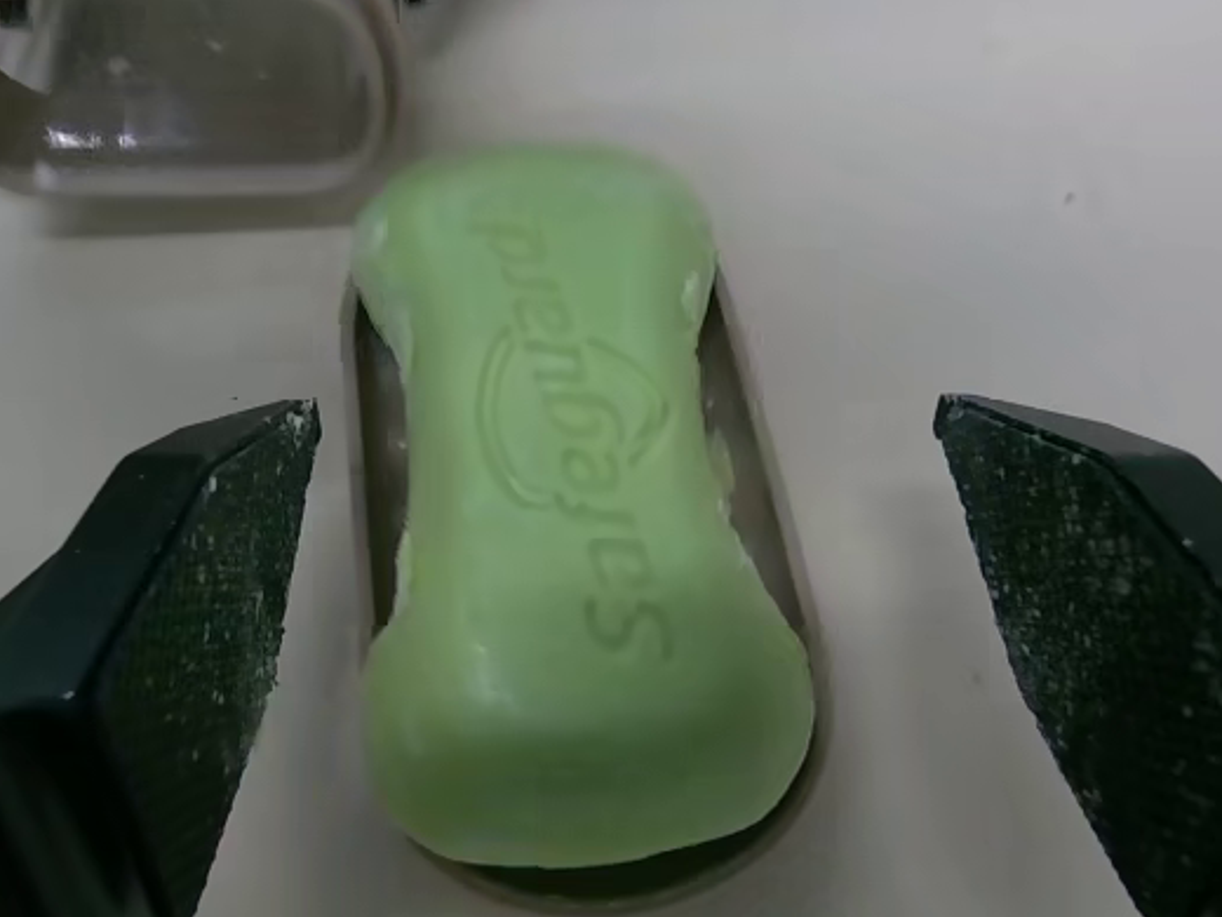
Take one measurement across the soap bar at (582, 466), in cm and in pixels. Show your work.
Actual size ≈ 8.6 cm
Endpoints: (574, 147), (594, 866)
Size in pixels = sqrt((594 - 574)^2 + (866 - 147)^2) = 719 px
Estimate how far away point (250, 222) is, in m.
0.141
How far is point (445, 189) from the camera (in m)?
0.119
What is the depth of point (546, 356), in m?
0.105
